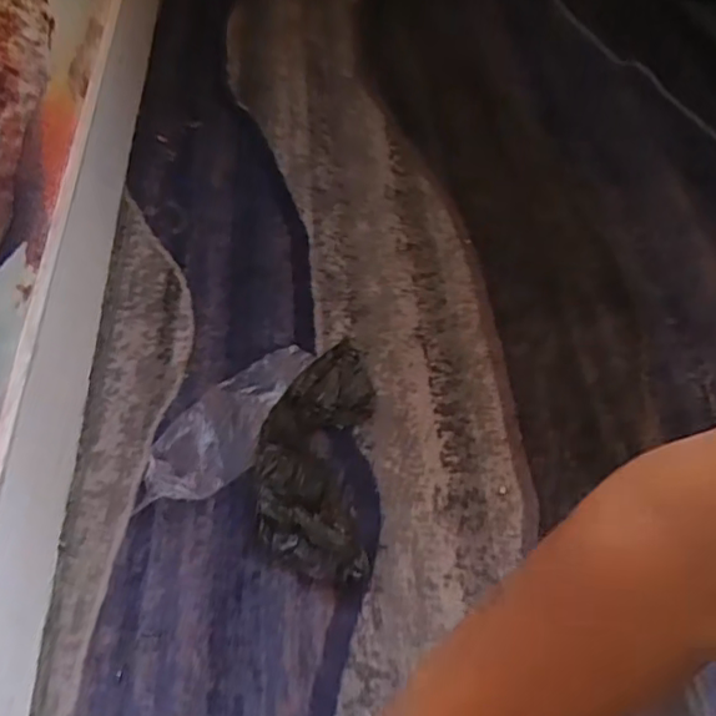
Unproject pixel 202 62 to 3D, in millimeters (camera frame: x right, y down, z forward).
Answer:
(-178, -338, 798)

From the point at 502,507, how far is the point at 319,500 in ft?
0.46

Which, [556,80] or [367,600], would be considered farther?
[556,80]

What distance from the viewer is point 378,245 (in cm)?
69.1

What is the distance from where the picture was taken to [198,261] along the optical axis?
684 mm

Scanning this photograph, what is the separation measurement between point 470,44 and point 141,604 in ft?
2.61

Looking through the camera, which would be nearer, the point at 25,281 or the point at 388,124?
the point at 25,281

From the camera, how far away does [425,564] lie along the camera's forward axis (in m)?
0.51

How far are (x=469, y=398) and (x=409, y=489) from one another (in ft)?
0.32

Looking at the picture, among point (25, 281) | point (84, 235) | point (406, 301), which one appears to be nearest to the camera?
point (25, 281)

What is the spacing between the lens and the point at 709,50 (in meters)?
0.82

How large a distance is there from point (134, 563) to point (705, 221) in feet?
1.97

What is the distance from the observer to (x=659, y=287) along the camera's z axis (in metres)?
0.63

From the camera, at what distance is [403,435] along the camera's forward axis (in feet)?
1.89

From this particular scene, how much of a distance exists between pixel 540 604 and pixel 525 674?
0.03m

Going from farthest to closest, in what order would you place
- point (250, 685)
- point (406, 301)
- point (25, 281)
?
point (406, 301) → point (25, 281) → point (250, 685)

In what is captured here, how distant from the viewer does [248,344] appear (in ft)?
2.06

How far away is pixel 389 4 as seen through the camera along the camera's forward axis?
0.92 m

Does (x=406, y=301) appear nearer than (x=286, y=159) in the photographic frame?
Yes

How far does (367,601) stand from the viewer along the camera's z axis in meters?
0.50

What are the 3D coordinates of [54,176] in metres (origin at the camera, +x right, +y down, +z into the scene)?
(-0.258, -0.154, 0.592)

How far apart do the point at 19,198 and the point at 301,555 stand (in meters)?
0.35

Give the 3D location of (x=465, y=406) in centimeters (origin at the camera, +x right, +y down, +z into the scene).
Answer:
(9.1, 4.0, 58.7)
